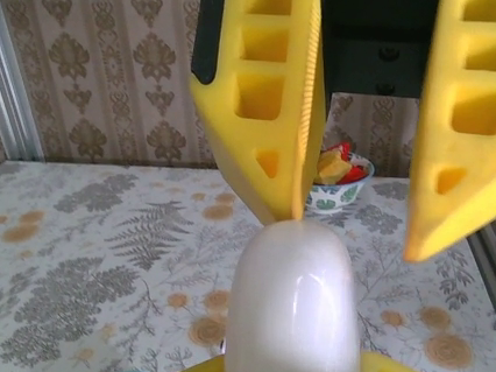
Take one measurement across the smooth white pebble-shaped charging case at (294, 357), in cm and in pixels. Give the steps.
True size ~ 1.9 cm
Opposite edges: (225, 357), (359, 357)
Size in pixels = 359 - 225 = 134 px
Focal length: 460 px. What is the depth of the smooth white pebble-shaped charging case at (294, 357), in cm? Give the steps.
Distance from the camera = focal length * true size / size in pixels = 460 * 1.9 / 134 = 6.5 cm
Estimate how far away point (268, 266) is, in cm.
6.7
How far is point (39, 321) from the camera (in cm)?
40.9
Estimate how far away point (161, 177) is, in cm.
68.3
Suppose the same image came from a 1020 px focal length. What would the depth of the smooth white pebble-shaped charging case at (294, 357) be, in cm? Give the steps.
Distance from the camera = focal length * true size / size in pixels = 1020 * 1.9 / 134 = 14.5 cm
